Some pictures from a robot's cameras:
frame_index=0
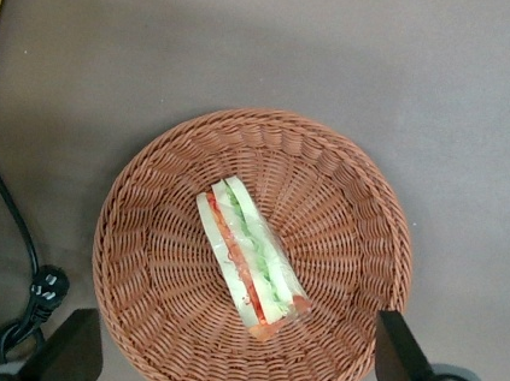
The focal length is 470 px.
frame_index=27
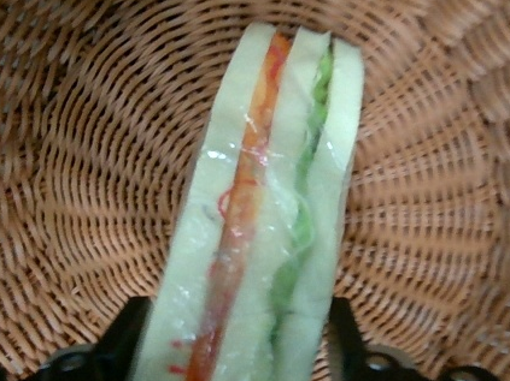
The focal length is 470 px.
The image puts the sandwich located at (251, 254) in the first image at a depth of 39.5 cm.
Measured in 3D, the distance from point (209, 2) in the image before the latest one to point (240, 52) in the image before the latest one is 5.9 cm.
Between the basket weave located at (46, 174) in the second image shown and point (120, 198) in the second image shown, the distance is 3.9 cm.
